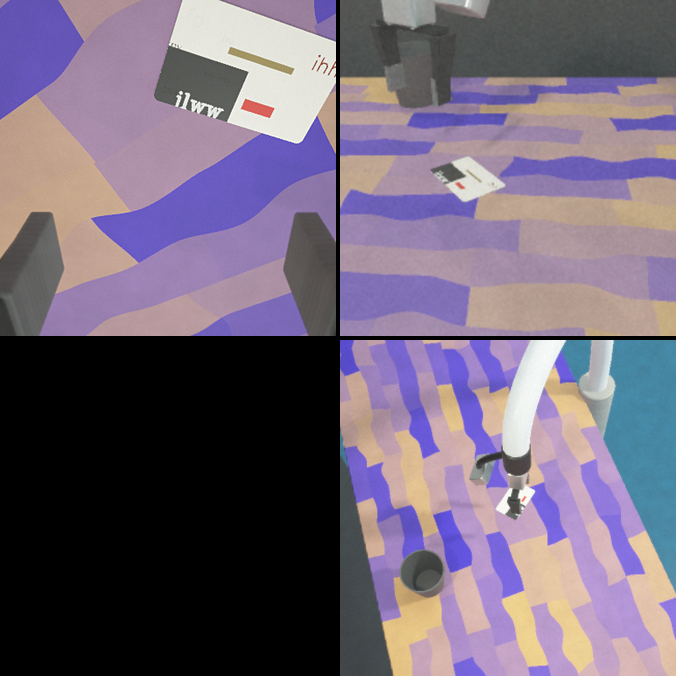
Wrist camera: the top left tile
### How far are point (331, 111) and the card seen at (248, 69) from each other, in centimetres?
5.1

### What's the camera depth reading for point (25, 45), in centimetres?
16.7

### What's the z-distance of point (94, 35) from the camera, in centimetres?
16.4

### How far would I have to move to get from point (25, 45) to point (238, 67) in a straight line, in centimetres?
10.6

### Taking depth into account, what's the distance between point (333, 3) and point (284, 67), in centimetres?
3.3

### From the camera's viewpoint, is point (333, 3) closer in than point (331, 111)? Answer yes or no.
yes

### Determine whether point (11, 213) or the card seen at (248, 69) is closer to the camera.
card seen at (248, 69)

